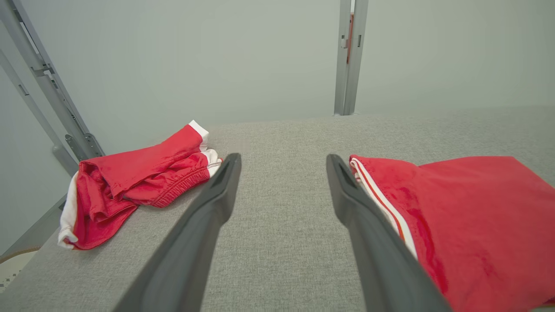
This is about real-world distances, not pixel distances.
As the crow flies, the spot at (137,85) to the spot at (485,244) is 36.1 inches.
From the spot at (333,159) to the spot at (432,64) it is 32.1 inches.
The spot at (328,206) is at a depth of 9.8 inches.
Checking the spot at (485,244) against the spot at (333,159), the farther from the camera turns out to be the spot at (485,244).
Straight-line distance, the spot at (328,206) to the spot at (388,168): 3.5 inches.
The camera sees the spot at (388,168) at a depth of 10.3 inches.
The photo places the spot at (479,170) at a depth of 8.9 inches.
